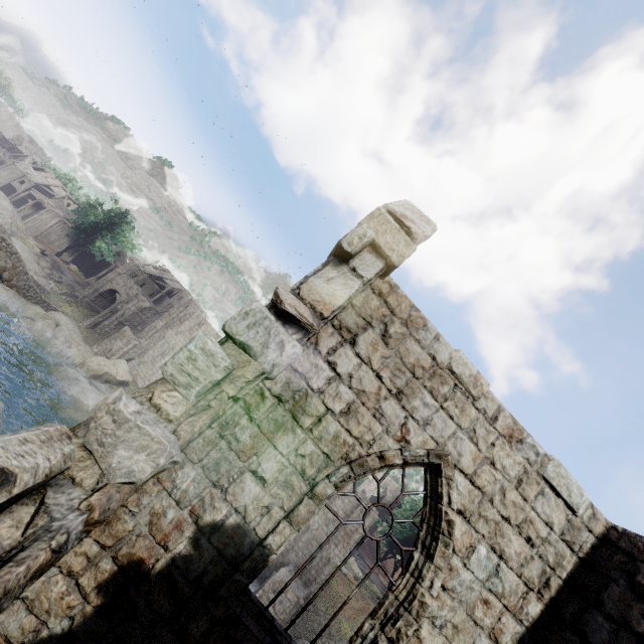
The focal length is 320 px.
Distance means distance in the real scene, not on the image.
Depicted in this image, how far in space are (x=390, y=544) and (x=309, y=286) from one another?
146 feet

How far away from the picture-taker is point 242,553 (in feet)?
12.7

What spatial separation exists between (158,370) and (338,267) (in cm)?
3657

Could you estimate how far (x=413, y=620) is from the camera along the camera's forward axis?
4.06 m

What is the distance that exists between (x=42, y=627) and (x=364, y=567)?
49456 millimetres

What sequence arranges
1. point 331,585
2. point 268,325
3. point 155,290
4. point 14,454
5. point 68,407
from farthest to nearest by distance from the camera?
point 155,290, point 331,585, point 68,407, point 268,325, point 14,454

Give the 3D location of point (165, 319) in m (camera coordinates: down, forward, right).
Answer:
(-0.29, 37.50, -18.22)

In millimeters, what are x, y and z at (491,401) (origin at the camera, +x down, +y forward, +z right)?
(1208, 4863, 2561)

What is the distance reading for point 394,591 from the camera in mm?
4281

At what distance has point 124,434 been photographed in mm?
1508

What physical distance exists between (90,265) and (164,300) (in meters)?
20.7

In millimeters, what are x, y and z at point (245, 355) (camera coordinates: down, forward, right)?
(259, 2477, -592)

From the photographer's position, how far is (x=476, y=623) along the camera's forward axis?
426 cm

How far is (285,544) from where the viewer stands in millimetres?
4125

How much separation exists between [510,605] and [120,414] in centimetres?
568

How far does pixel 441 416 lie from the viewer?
4668mm

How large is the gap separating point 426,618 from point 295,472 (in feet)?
8.28

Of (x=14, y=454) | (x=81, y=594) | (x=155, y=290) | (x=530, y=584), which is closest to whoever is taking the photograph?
(x=14, y=454)

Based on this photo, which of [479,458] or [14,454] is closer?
[14,454]

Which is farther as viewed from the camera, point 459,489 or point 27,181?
point 27,181

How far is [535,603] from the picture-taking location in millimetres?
4457

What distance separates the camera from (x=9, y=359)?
23.3m

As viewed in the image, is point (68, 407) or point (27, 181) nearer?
point (68, 407)
